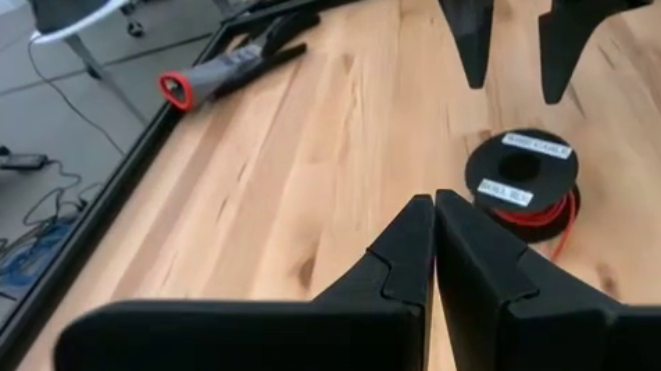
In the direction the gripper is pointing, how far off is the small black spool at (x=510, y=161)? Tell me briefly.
0.164 meters forward.
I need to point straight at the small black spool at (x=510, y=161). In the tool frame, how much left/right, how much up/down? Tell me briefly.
You'd move 0.060 meters to the right and 0.059 meters down.
